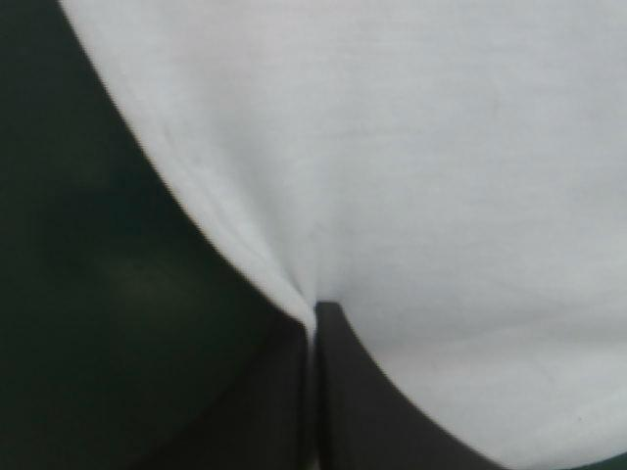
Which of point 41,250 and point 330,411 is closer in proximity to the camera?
point 330,411

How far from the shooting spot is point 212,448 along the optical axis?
0.204 feet

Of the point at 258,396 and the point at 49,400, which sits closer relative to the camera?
the point at 258,396

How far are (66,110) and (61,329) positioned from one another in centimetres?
5.2

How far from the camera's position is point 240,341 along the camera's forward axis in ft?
0.395

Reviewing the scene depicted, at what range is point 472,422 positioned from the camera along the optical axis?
5.08 inches

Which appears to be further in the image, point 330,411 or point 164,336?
point 164,336

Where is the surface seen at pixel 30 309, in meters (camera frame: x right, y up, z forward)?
(-0.064, -0.023, 0.112)

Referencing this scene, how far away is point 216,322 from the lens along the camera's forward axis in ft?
0.386

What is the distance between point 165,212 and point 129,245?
0.011m

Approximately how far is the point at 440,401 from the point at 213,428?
0.264ft

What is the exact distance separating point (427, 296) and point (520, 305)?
0.024m

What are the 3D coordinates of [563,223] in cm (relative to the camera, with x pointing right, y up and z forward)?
(6.2, -0.3, 11.9)

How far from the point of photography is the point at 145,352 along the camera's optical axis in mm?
119

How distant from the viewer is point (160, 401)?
12.4 centimetres

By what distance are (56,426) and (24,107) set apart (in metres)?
0.080

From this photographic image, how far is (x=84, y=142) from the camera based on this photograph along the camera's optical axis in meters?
0.101

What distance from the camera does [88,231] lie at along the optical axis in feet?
0.351

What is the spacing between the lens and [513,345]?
125 mm

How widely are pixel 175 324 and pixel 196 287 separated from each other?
0.44 inches

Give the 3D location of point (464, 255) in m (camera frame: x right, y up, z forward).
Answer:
(0.038, -0.011, 0.118)
